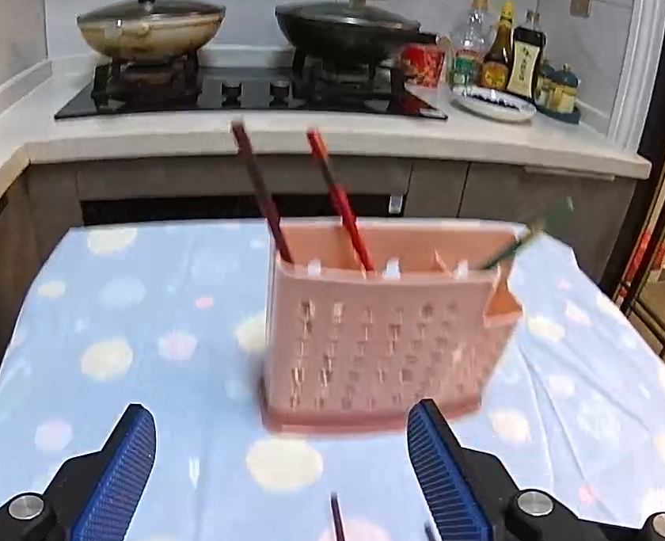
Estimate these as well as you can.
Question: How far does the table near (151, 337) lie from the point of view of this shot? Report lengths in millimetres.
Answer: About 412 mm from the camera.

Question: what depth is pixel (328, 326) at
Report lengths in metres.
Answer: Close to 0.298 m.

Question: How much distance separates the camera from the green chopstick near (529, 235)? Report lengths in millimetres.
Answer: Looks like 284 mm.

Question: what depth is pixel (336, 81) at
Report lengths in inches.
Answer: It's roughly 40.2 in from the lens.

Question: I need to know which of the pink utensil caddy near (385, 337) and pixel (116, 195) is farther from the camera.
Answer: Pixel (116, 195) lies farther out.

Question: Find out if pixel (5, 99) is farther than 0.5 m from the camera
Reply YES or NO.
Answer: YES

